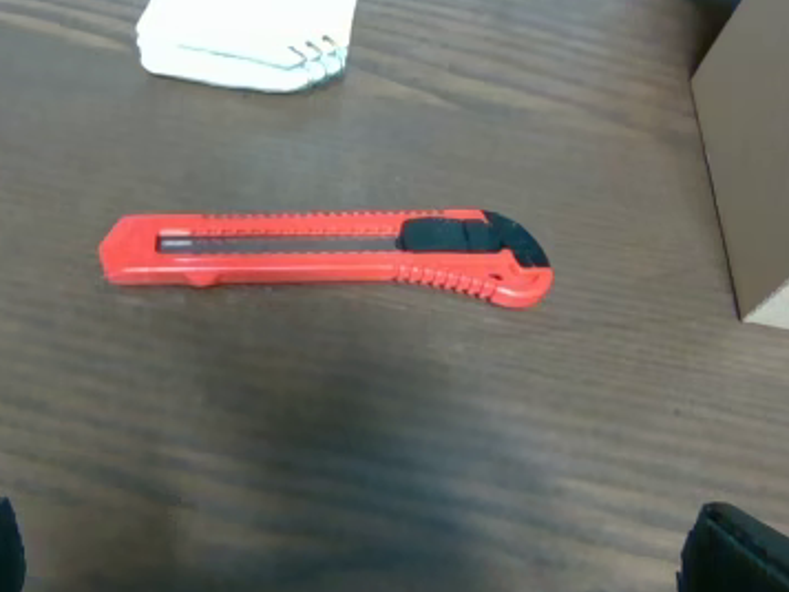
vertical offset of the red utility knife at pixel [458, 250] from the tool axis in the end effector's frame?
2.3 cm down
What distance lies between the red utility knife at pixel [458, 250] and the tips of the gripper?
15.6 cm
